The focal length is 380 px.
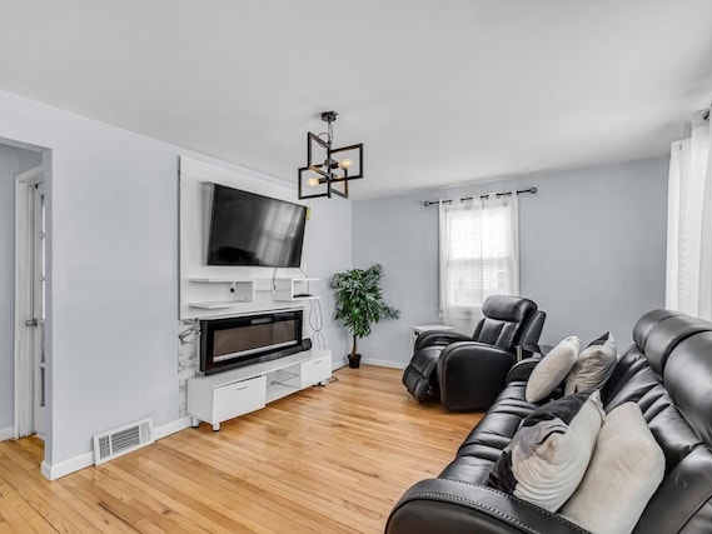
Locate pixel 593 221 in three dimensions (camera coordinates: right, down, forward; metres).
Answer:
(2.51, -0.48, 4.04)

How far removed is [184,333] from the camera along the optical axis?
3227 mm

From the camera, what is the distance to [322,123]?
9.00 feet

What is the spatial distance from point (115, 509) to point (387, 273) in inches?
155

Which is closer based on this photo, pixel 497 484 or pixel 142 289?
pixel 497 484

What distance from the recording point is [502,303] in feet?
13.1

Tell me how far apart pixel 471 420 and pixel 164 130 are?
3.46 meters

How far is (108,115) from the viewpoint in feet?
8.44

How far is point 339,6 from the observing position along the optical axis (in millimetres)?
1563

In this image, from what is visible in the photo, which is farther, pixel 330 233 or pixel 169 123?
pixel 330 233

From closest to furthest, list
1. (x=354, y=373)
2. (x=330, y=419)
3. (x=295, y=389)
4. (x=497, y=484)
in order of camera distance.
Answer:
(x=497, y=484) < (x=330, y=419) < (x=295, y=389) < (x=354, y=373)

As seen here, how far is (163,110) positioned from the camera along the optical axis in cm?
251

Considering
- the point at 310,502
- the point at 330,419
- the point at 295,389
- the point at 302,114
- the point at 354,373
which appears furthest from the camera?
the point at 354,373

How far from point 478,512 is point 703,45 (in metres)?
2.38

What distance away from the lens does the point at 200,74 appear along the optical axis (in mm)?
2074

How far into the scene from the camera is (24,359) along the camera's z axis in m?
2.99

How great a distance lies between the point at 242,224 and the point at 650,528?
11.0 ft

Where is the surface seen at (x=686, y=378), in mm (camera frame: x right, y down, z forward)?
(1028, 347, 1195)

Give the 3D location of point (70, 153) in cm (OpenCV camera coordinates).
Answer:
(-193, -77, 251)

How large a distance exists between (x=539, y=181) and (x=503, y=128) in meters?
1.69

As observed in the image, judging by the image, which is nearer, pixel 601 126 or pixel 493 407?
pixel 493 407

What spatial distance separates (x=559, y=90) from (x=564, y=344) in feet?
5.18

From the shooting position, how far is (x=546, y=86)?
2.28 metres
